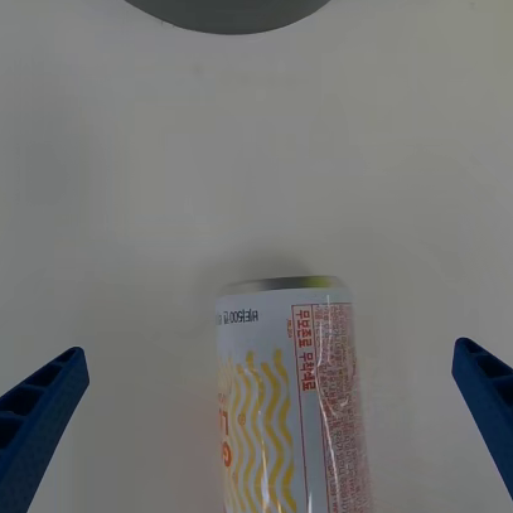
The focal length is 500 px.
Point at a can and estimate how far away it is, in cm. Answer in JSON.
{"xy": [298, 509], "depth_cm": 15.2}
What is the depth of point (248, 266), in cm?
21.8
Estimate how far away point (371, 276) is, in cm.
22.6
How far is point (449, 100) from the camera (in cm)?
25.9
